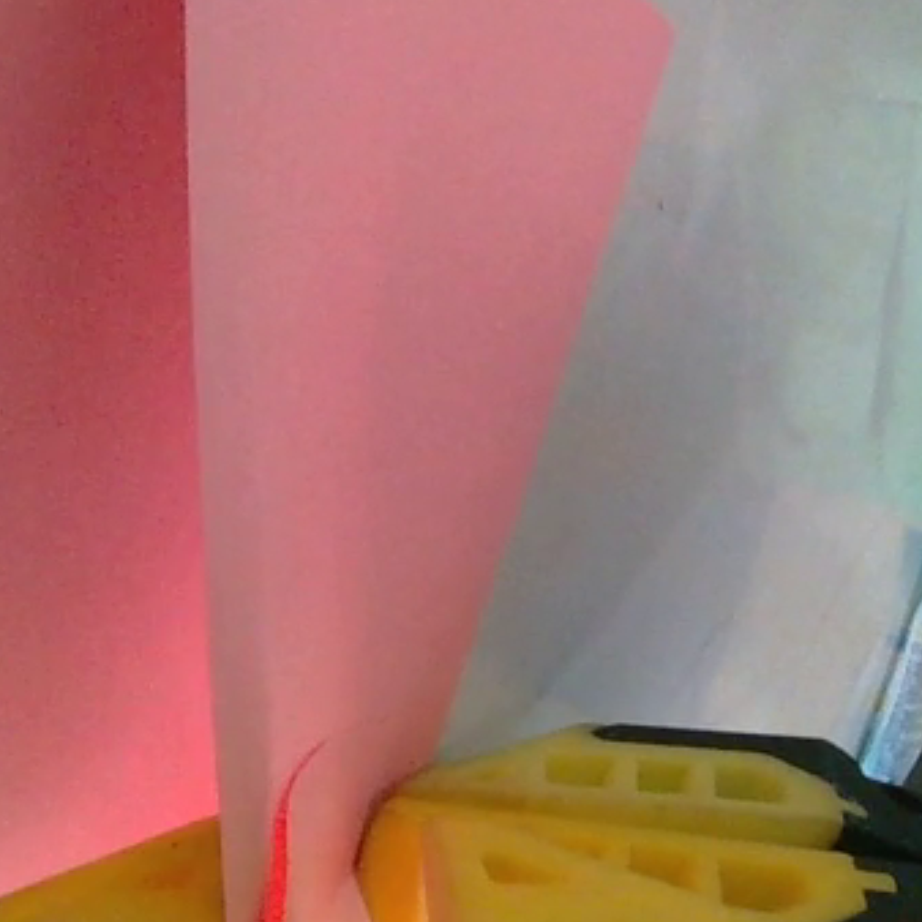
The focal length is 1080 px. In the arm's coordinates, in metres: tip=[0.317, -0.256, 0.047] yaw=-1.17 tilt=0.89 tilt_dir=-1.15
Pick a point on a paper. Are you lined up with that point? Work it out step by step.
Paper: at (347, 309)
Going straight down, the gripper lands at: (132, 745)
Error right in the image ≈ 0.033 m
Error up in the image ≈ 0.038 m
Image right, in the arm's axes = (cos(yaw), sin(yaw)) = (cos(-1.17), sin(-1.17)) = (0.390, -0.921)
Image up, in the arm's axes = (-sin(yaw), cos(yaw)) = (0.921, 0.390)
Move = error right × image right + error up × image up = 0.033 × (0.390, -0.921) + 0.038 × (0.921, 0.390) = (0.048, -0.016) m
Goal = tip + move = (0.317, -0.256) + (0.048, -0.016) = (0.365, -0.272) m
Length of the move = √(0.048² + (-0.016)²) = 0.051 m
Lined up (within 0.02 m)? 0.051 ≥ 0.02, so no
